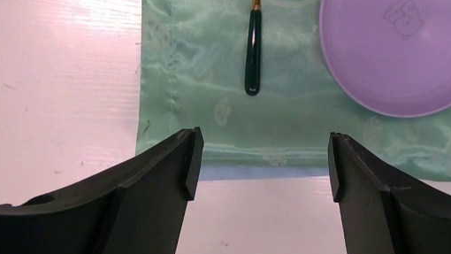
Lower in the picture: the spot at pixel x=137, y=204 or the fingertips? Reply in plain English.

In the picture, the spot at pixel x=137, y=204 appears lower than the fingertips.

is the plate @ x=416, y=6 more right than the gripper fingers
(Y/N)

Y

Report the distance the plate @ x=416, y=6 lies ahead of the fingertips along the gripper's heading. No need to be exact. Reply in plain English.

Only counting the approach direction, the plate @ x=416, y=6 is forward of the fingertip plane by 0.22 metres.

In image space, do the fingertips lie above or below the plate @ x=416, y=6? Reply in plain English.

In the camera image, the fingertips are below the plate @ x=416, y=6.

